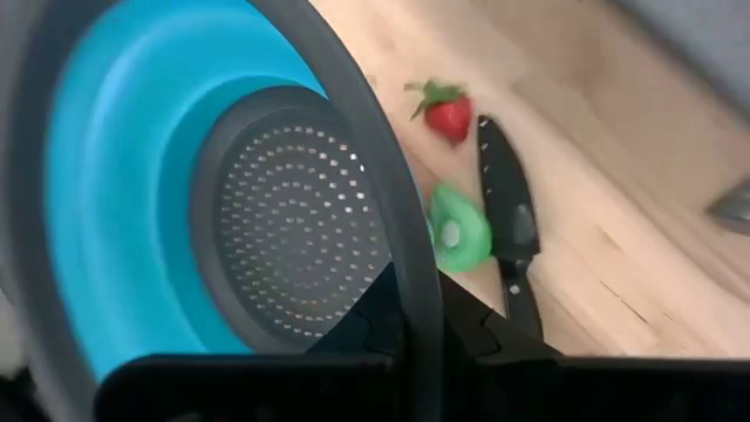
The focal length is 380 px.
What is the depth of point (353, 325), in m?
0.067
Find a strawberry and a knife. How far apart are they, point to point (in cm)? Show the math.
Strawberry: at (447, 107), depth ≈ 24.2 cm
Knife: at (509, 204), depth ≈ 25.3 cm
Gap across the image ≈ 7.5 cm
Depth gap = 25.3 - 24.2 = 1.1 cm
Total distance = √(gap across the image² + depth gap²) = √(7.5² + 1.1²) = 7.6 cm
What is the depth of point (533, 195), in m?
0.259
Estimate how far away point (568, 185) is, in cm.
25.1
